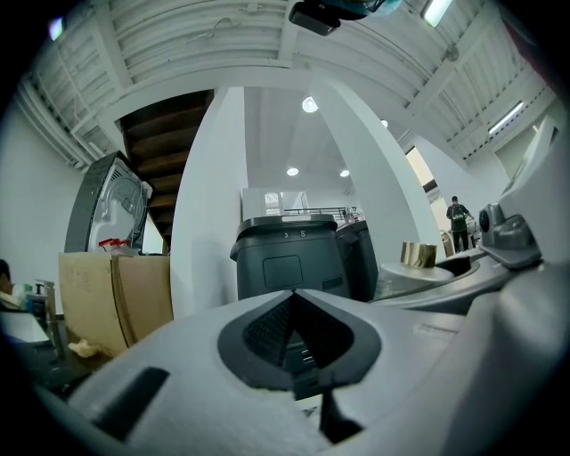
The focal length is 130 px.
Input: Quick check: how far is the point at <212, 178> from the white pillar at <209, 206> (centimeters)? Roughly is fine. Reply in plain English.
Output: roughly 17 centimetres
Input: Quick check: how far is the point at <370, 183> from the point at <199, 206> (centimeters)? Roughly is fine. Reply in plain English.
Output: roughly 77 centimetres
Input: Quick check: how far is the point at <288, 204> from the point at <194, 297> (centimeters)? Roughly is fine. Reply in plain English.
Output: roughly 568 centimetres
